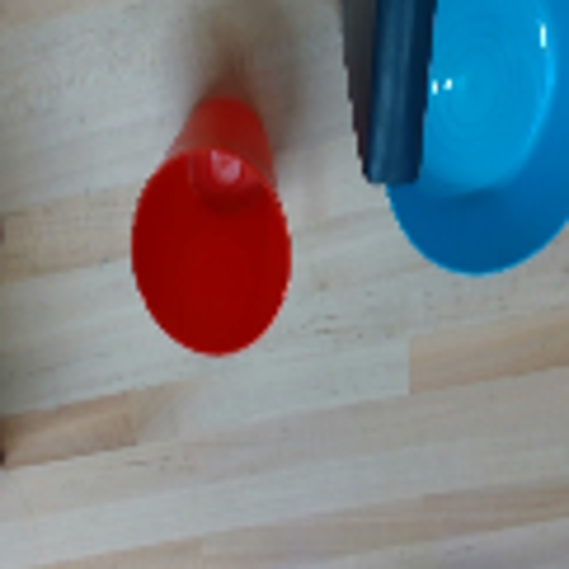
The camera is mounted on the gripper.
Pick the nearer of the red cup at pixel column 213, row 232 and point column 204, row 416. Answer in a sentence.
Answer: Between the red cup at pixel column 213, row 232 and point column 204, row 416, the one that comes first in depth is the red cup at pixel column 213, row 232.
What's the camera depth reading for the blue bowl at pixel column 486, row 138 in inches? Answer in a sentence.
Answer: The blue bowl at pixel column 486, row 138 sits 13.9 inches from the camera.
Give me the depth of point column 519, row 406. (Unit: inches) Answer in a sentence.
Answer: Along the camera's viewing axis, point column 519, row 406 is 16.0 inches out.
